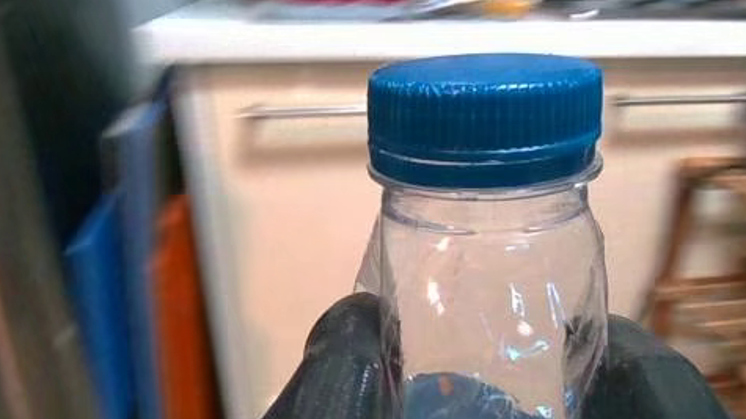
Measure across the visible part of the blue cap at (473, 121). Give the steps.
Physical size ≈ 2.8 cm
Edges: (368, 121), (602, 121)
Size in pixels = 602 - 368 = 234 px
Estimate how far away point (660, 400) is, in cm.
7.0
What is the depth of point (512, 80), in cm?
6.9
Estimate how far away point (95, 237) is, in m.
0.551
